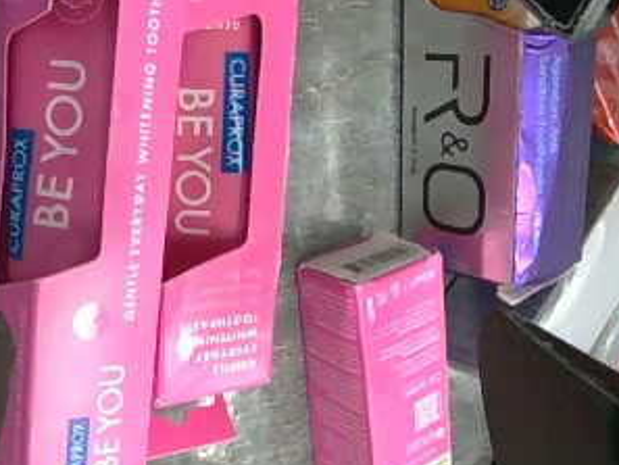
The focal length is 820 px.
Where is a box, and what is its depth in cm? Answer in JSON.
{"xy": [372, 295], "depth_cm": 25.3}
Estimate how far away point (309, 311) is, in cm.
27.3
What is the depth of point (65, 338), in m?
0.189
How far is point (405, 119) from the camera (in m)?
0.281
